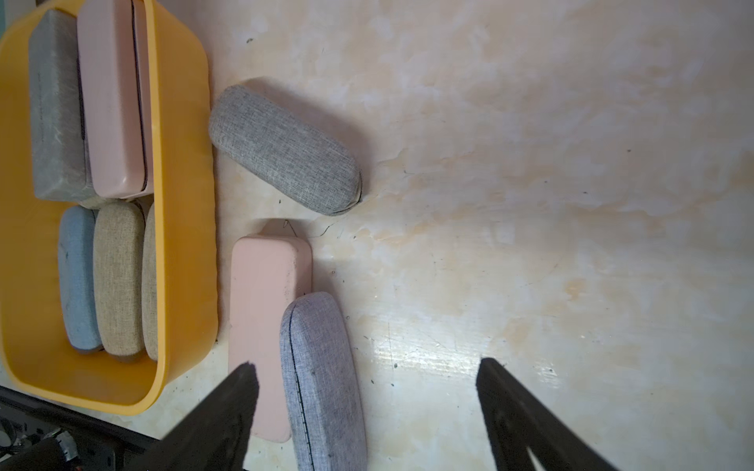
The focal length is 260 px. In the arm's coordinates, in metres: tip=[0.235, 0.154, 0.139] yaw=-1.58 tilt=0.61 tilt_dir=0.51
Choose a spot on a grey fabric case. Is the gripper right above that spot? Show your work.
Grey fabric case: at (279, 148)
Where the gripper would land: (423, 304)
Gap right in the picture ~ -0.110 m
Gap up in the picture ~ 0.120 m
Picture right, in the arm's axes = (cos(yaw), sin(yaw)) = (cos(-1.58), sin(-1.58)) = (-0.009, -1.000)
Picture up, in the arm's axes = (-sin(yaw), cos(yaw)) = (1.000, -0.009)
Move = gap right * picture right + gap up * picture up = -0.110 * (-0.009, -1.000) + 0.120 * (1.000, -0.009) = (0.121, 0.109) m
Goal = tip + move = (0.235, 0.154) + (0.121, 0.109) = (0.356, 0.263) m
Length of the move = sqrt(0.121**2 + 0.109**2) = 0.163 m
Lined up (within 0.02 m)? 0.163 >= 0.02, so no
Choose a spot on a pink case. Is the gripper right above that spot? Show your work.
Pink case: at (271, 263)
Where the gripper would land: (423, 304)
Gap right in the picture ~ -0.126 m
Gap up in the picture ~ 0.030 m
Picture right, in the arm's axes = (cos(yaw), sin(yaw)) = (cos(-1.58), sin(-1.58)) = (-0.009, -1.000)
Picture up, in the arm's axes = (-sin(yaw), cos(yaw)) = (1.000, -0.009)
Move = gap right * picture right + gap up * picture up = -0.126 * (-0.009, -1.000) + 0.030 * (1.000, -0.009) = (0.031, 0.126) m
Goal = tip + move = (0.235, 0.154) + (0.031, 0.126) = (0.266, 0.280) m
Length of the move = sqrt(0.031**2 + 0.126**2) = 0.130 m
Lined up (within 0.02 m)? 0.130 >= 0.02, so no
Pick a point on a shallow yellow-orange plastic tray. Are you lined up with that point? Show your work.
Shallow yellow-orange plastic tray: at (90, 381)
Where the gripper would land: (423, 304)
Gap right in the picture ~ -0.310 m
Gap up in the picture ~ -0.079 m
Picture right, in the arm's axes = (cos(yaw), sin(yaw)) = (cos(-1.58), sin(-1.58)) = (-0.009, -1.000)
Picture up, in the arm's axes = (-sin(yaw), cos(yaw)) = (1.000, -0.009)
Move = gap right * picture right + gap up * picture up = -0.310 * (-0.009, -1.000) + (-0.079) * (1.000, -0.009) = (-0.076, 0.311) m
Goal = tip + move = (0.235, 0.154) + (-0.076, 0.311) = (0.159, 0.465) m
Length of the move = sqrt((-0.076)**2 + 0.311**2) = 0.320 m
Lined up (within 0.02 m)? 0.320 >= 0.02, so no
